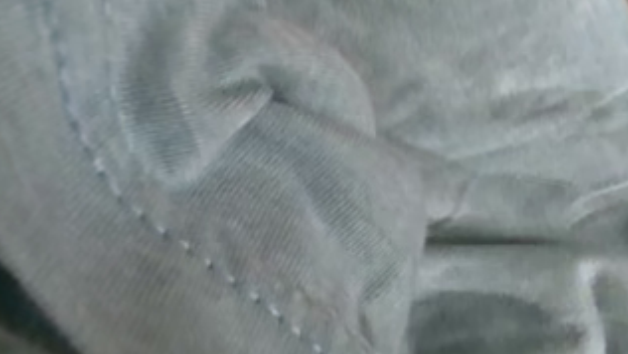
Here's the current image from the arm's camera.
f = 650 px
Prompt: Estimate the true distance between the point at (537, 209) and the point at (368, 46). I need it in millimeters. Format: JSON
Response: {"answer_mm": 65}

Prompt: How far away from the viewer does the point at (464, 275) sit (millimeters)? Format: JSON
Response: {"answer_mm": 175}

Prompt: How far from the camera would you say the point at (368, 46) is (millimeters)? Format: JSON
Response: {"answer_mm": 158}

Prompt: Along the viewing direction, how far away is the point at (575, 209) (millimeters)? Format: JSON
Response: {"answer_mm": 177}

Prompt: distance from camera to the point at (565, 162) (millimeters)? Format: JSON
Response: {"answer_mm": 173}

Prompt: Tell me how far into the scene the point at (511, 92) sits, measured from the camera. I need it in millimeters. Format: JSON
Response: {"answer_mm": 166}

